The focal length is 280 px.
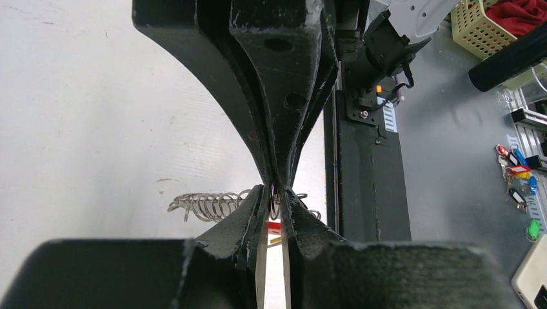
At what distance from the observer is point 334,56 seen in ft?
0.43

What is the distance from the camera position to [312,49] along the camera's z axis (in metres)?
0.08

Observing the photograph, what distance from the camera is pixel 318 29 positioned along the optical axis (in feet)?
0.23

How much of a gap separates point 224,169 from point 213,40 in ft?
1.02

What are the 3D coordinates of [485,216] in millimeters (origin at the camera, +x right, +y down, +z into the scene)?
(410, 118, 546)

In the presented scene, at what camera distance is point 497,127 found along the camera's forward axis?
67.1 centimetres

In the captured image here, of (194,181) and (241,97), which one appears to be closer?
(241,97)

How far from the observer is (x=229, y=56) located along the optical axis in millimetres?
94

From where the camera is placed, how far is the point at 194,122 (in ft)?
1.29

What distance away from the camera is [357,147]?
0.49 metres

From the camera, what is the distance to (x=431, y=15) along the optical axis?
365 mm

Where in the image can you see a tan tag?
(276, 240)

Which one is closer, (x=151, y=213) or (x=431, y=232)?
(x=151, y=213)

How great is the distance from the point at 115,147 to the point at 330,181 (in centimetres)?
30.7

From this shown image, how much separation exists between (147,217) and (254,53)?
12.01 inches

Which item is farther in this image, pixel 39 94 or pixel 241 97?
pixel 39 94

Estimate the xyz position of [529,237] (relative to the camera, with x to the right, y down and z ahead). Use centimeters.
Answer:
(52.2, 16.7, 57.3)

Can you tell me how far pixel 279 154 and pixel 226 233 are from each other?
6.5cm
